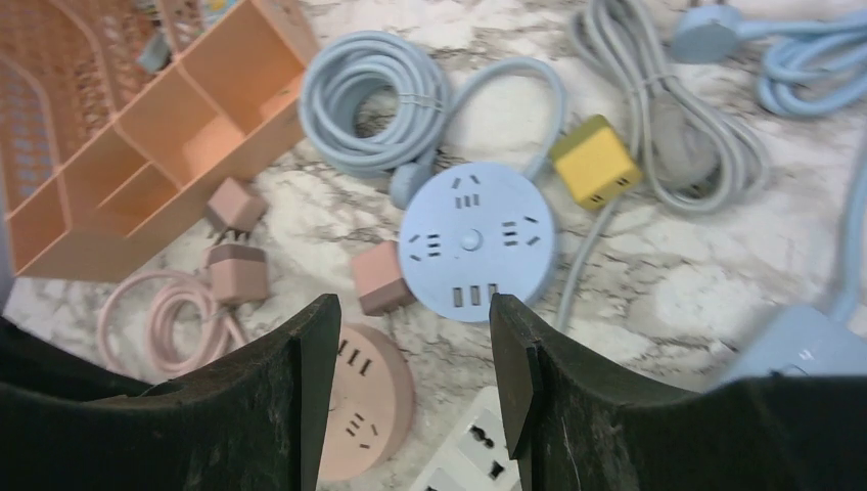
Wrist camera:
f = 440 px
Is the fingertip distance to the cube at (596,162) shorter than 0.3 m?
yes
